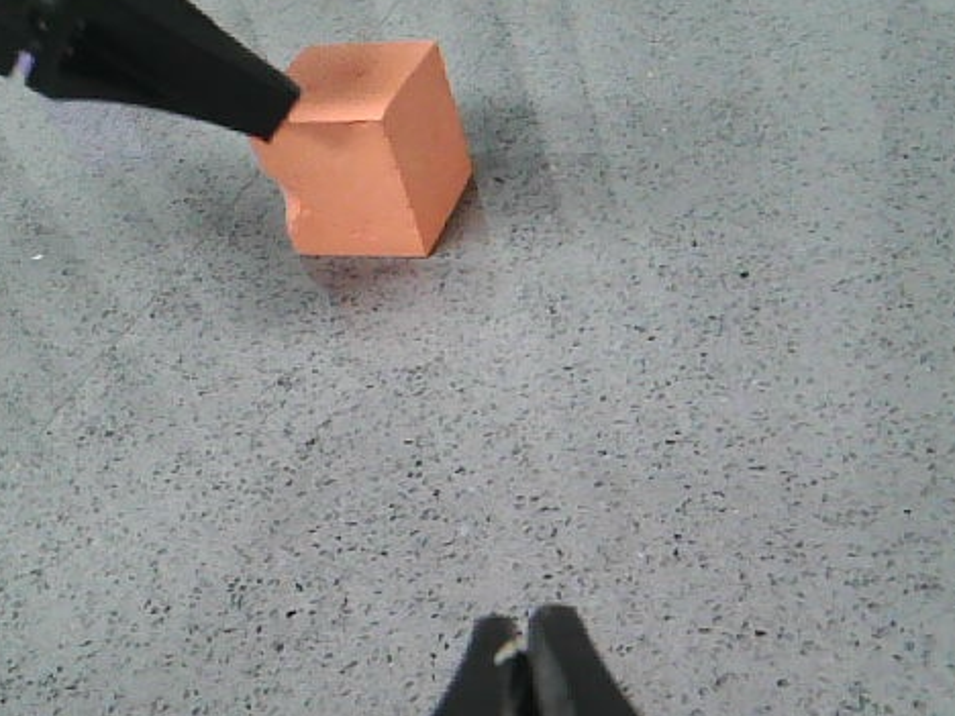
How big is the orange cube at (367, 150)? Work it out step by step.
Real size ≈ 8.5 cm
Opposite edges: (258, 155), (466, 146)
Size in the image = √((466 - 258)² + (155 - 146)²) = 208 px
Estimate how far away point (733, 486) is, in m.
0.290
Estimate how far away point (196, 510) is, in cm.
32.6
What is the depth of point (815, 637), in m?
0.252
